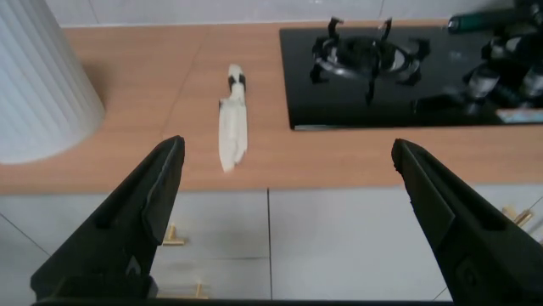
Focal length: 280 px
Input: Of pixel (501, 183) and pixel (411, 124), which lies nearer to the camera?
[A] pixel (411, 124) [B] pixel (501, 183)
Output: B
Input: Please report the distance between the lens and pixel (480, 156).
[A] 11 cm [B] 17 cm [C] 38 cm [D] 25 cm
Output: C
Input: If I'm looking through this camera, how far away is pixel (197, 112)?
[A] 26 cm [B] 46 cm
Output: B
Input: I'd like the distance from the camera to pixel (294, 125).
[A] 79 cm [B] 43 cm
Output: B
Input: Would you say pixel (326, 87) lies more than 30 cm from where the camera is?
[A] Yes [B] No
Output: A
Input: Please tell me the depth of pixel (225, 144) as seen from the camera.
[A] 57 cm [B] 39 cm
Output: B
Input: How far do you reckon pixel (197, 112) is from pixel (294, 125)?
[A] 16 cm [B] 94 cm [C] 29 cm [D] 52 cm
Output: A
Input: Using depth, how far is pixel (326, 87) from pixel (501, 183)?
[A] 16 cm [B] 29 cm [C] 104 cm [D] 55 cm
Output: B
